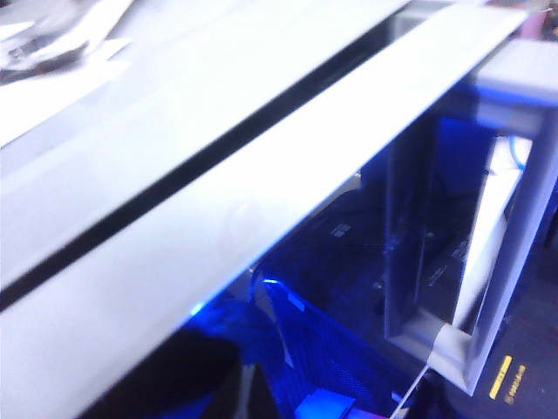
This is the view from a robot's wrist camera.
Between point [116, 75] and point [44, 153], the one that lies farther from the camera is point [116, 75].
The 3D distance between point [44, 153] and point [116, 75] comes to two inches.
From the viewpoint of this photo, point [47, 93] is six inches away.
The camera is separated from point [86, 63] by seven inches.
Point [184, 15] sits eight inches from the camera.
